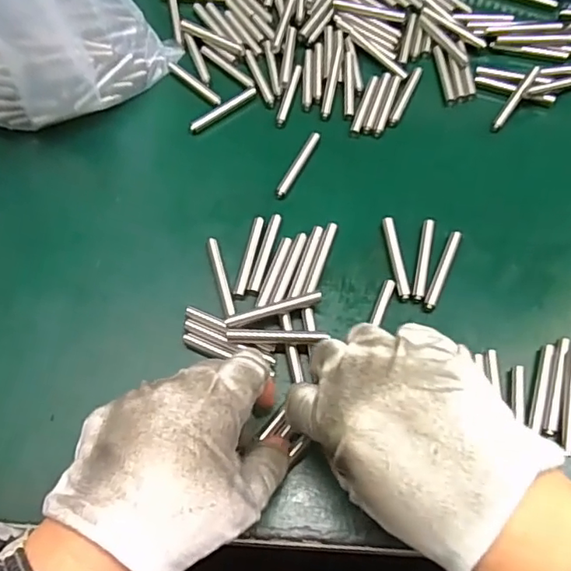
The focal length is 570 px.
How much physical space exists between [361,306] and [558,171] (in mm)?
173

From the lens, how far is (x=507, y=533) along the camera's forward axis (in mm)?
210

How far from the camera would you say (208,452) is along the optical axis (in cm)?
23.5

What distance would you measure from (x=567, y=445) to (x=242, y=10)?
0.404 meters

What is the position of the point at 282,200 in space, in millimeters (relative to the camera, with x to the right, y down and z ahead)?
(-2, -57, 382)

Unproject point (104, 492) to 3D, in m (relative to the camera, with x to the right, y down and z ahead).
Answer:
(-0.073, 0.083, 0.223)

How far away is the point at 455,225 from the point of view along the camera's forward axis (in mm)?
368

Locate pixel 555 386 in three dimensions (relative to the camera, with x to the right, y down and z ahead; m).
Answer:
(0.148, 0.056, 0.309)

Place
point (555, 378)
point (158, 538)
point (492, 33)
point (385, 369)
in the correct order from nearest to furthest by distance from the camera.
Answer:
1. point (158, 538)
2. point (385, 369)
3. point (555, 378)
4. point (492, 33)

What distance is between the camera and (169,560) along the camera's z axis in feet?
0.713

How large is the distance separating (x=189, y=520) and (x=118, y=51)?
0.338 metres

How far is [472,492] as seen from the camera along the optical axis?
0.689 feet

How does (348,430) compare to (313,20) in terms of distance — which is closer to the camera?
(348,430)

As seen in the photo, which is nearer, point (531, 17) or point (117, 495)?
point (117, 495)

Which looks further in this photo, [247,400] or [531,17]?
[531,17]

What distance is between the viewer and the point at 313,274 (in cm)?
35.0

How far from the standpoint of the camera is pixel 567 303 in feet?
1.117

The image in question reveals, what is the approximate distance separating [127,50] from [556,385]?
1.207ft

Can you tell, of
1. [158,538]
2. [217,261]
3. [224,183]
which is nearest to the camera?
[158,538]

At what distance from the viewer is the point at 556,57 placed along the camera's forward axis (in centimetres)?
44.6

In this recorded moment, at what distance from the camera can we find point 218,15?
475 millimetres

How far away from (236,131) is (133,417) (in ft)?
0.794

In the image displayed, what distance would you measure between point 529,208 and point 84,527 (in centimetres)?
32.2
